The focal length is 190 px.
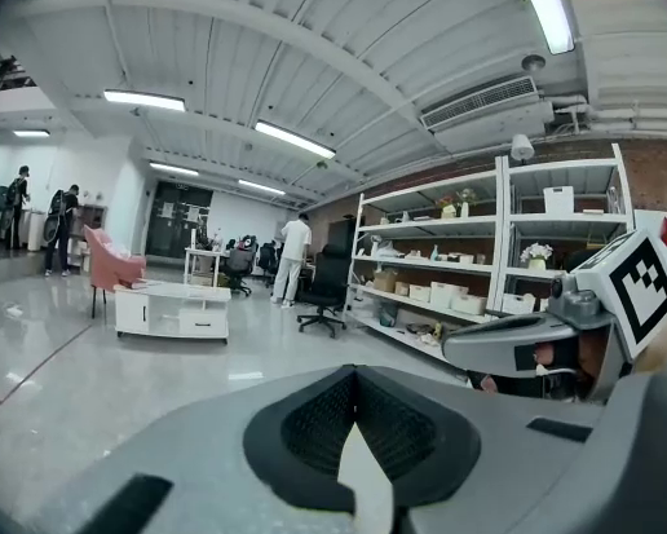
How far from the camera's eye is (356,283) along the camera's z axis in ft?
9.908

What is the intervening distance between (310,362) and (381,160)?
3.539 metres

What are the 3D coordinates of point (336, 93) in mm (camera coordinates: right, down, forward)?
(-6, -2152, 1969)

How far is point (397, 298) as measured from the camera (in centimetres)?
213.4

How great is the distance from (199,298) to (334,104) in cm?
272.0

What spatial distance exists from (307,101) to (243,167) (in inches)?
120.08

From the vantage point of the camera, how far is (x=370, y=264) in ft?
10.385

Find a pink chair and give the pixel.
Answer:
(113, 273)

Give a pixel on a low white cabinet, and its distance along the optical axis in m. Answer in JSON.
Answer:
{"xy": [172, 310], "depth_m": 1.423}

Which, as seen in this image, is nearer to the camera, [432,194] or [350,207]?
[432,194]

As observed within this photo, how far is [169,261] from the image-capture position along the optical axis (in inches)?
186.92

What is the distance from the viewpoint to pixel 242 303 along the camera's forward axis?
317.3 centimetres

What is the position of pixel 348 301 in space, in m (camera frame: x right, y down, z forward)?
(0.218, 0.524, 2.889)

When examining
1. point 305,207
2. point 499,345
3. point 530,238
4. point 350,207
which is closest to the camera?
point 499,345

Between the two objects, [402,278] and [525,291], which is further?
[402,278]

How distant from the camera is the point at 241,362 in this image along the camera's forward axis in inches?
55.21

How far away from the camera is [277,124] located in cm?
269.5

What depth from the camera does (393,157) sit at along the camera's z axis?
3.154 meters

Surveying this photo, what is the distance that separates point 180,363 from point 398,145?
12.530ft
